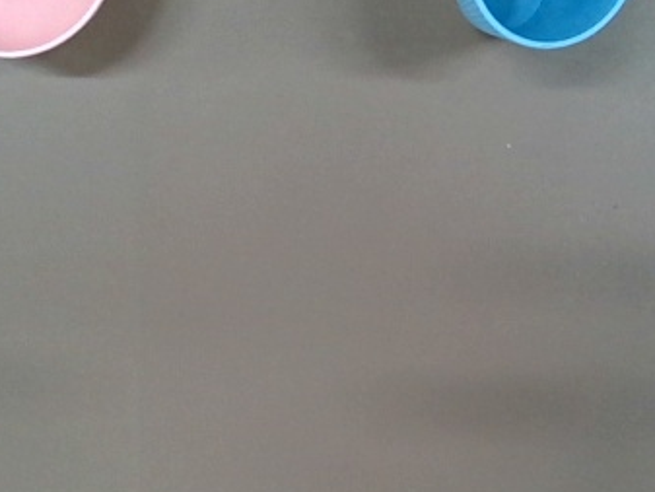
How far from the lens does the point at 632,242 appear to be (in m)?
0.52

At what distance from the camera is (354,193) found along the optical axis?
1.661 ft

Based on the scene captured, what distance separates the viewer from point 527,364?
0.53m

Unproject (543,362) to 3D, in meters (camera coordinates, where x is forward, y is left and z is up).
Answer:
(0.533, -0.154, -0.084)

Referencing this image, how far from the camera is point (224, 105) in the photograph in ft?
1.62

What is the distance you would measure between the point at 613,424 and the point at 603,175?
0.600ft

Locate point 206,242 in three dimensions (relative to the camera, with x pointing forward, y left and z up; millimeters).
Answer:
(509, 81, 2)

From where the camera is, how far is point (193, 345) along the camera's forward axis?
1.713 feet

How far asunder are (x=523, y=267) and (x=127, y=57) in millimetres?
294

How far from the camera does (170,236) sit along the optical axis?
507 millimetres

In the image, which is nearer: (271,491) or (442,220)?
(442,220)

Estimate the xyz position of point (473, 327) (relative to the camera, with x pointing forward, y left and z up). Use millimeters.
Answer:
(526, -102, -58)

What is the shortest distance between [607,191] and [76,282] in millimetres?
363

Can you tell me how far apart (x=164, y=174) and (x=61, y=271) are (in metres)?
0.10

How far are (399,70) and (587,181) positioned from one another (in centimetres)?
14.6

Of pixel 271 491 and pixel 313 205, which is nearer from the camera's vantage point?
pixel 313 205

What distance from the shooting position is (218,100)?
0.49 meters

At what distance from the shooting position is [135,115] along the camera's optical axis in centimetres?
49.2

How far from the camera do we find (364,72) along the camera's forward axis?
0.49 meters

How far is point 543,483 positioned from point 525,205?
211 mm
